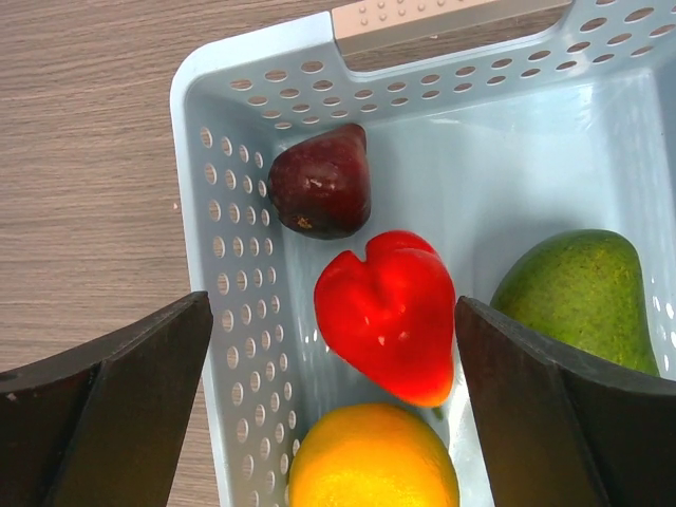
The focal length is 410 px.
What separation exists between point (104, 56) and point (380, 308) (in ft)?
0.791

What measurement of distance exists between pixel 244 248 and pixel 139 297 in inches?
4.35

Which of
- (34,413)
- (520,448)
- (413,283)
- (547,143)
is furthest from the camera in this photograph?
(547,143)

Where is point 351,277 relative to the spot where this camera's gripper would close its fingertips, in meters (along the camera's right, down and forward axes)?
(0.007, -0.008, 0.013)

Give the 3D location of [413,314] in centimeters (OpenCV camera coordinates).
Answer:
(2.8, 2.2, 15.3)

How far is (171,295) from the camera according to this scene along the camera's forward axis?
249 millimetres

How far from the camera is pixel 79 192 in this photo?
0.263 m

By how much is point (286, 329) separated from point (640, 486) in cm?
16.6

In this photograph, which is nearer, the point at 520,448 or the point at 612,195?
the point at 520,448

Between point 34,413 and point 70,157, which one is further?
point 70,157

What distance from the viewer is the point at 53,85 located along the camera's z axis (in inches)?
10.47

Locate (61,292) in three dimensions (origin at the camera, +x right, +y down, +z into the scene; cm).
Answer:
(-18.0, 2.4, 26.7)

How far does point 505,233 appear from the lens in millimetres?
205

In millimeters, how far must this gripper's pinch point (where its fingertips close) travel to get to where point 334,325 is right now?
16

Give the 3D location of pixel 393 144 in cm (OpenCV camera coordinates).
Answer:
(2.9, -5.8, 21.5)

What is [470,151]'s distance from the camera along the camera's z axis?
0.680ft

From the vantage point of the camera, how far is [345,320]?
0.158 metres

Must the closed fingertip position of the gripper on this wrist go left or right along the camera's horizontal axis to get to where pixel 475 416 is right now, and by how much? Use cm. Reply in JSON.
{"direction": "right", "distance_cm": 4.5}

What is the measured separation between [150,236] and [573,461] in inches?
9.52

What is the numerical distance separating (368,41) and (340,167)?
51 mm

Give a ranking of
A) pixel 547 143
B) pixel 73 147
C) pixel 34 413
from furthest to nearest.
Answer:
pixel 73 147, pixel 547 143, pixel 34 413

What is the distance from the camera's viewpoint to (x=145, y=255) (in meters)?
0.253

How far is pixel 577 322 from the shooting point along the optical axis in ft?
0.504

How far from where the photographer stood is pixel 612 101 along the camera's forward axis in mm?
192

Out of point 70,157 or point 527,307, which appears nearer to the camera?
point 527,307

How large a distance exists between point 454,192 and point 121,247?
0.201 metres

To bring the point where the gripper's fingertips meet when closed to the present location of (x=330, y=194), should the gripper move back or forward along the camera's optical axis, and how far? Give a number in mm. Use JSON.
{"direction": "forward", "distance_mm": 30}
